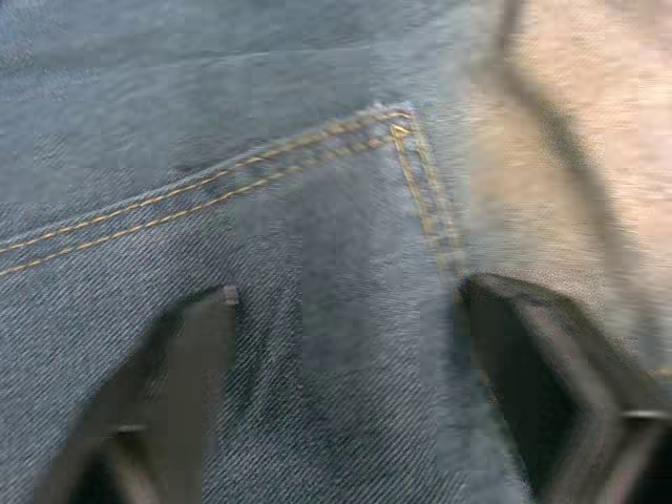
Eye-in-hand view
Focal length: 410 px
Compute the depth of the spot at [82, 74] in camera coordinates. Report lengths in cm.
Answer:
13.5
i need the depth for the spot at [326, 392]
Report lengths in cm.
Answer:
9.3
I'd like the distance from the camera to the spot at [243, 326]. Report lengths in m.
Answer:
0.098
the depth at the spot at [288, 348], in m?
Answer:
0.096
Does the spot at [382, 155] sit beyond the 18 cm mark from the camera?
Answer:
No
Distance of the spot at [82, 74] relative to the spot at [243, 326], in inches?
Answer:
4.1
